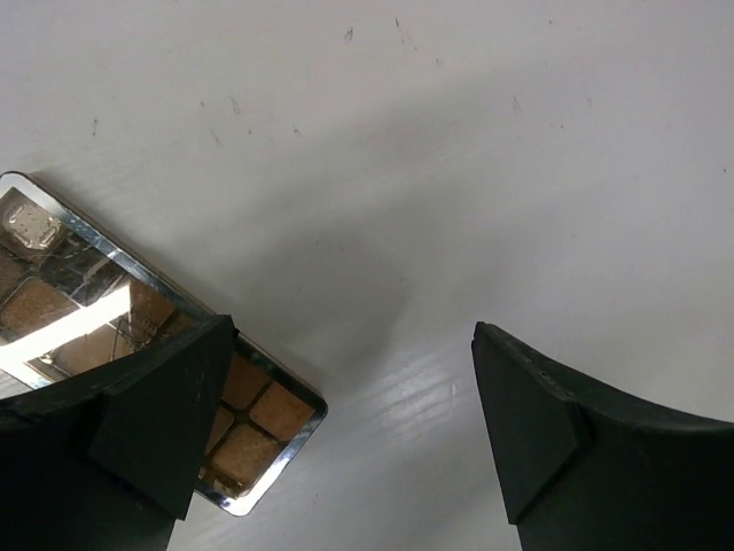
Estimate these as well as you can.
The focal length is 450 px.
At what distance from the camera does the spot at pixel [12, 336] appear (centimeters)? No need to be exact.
~14 cm
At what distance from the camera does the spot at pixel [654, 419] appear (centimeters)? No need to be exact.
~7 cm
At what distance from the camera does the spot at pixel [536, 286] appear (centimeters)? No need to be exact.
~19 cm
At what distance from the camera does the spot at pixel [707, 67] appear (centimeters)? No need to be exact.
~21 cm
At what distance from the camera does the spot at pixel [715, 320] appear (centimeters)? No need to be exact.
~22 cm
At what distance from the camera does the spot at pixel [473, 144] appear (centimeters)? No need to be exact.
~18 cm
